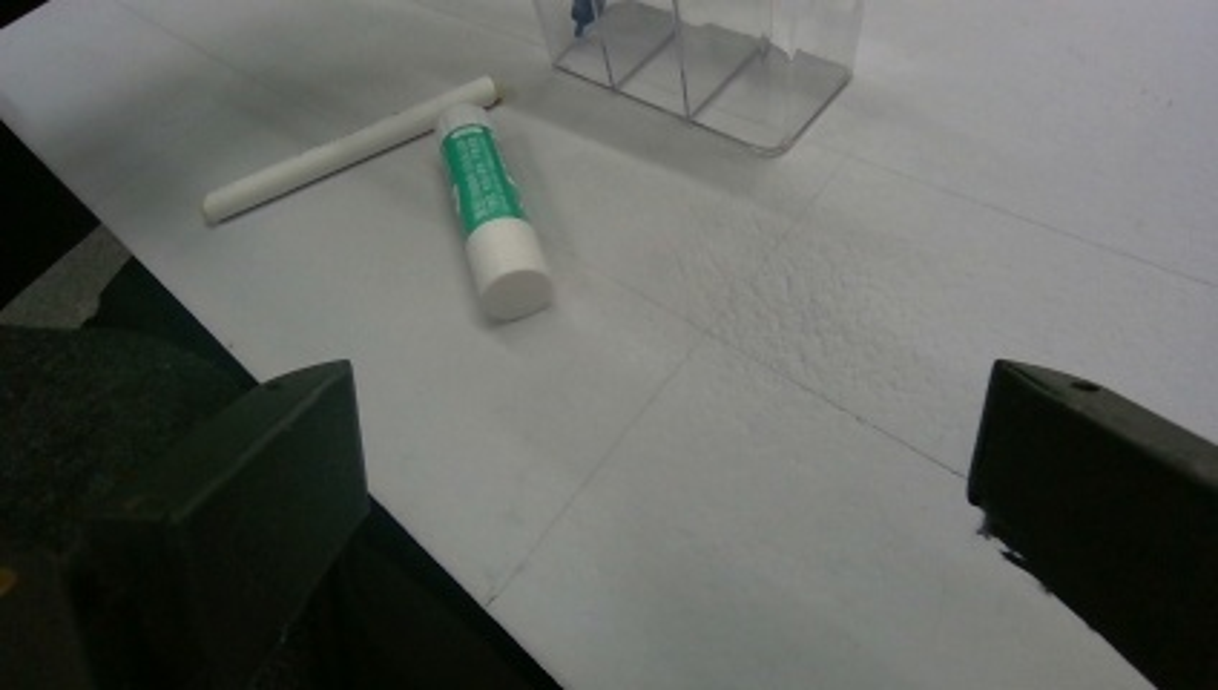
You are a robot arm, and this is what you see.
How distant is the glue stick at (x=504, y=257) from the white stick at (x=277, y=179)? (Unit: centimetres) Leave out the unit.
14.3
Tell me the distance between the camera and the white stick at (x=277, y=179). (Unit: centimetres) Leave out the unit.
28.1
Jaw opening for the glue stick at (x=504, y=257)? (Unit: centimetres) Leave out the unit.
2.2
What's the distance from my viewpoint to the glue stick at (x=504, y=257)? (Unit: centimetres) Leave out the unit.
20.9
